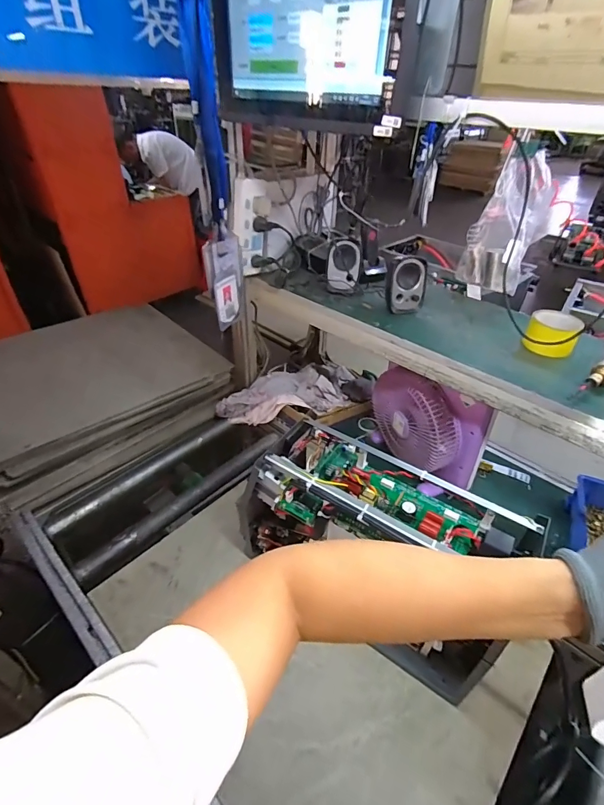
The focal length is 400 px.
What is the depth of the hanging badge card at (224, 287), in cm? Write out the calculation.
Endpoints: (214, 239), (228, 329)
Actual size ≈ 18.4 cm
Apparent size = √((228 - 214)² + (329 - 239)²) = 91 px
Distance from the camera = focal length × actual size / apparent size = 400 × 18.4 / 91 = 80.9 cm
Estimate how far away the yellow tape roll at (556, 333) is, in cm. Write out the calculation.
Endpoints: (527, 324), (576, 343)
Actual size ≈ 10.2 cm
Apparent size = √((576 - 527)² + (343 - 324)²) = 53 px
Distance from the camera = focal length × actual size / apparent size = 400 × 10.2 / 53 = 77.0 cm
